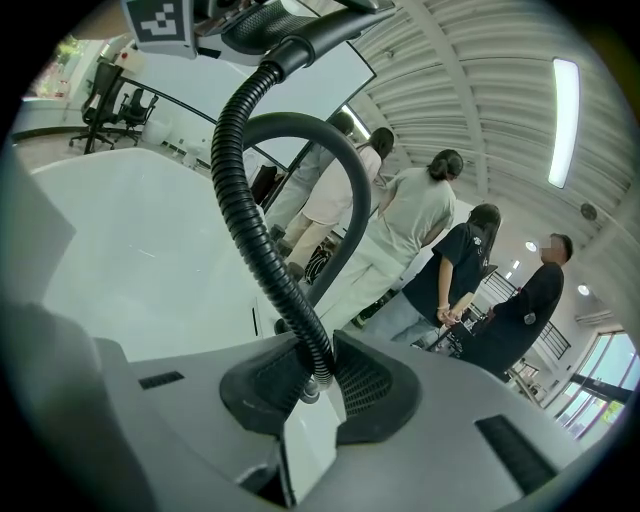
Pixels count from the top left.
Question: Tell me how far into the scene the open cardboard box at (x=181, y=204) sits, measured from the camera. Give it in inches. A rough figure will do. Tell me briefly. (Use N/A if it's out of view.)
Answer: N/A

Question: Can the camera see the hose right now?
Answer: Yep

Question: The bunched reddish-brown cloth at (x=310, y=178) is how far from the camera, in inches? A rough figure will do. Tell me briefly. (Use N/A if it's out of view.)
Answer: N/A

Question: Which object has the greater depth, the spot at pixel (x=438, y=339) or the spot at pixel (x=410, y=334)? Tell me briefly.
Answer: I'd go with the spot at pixel (x=438, y=339).

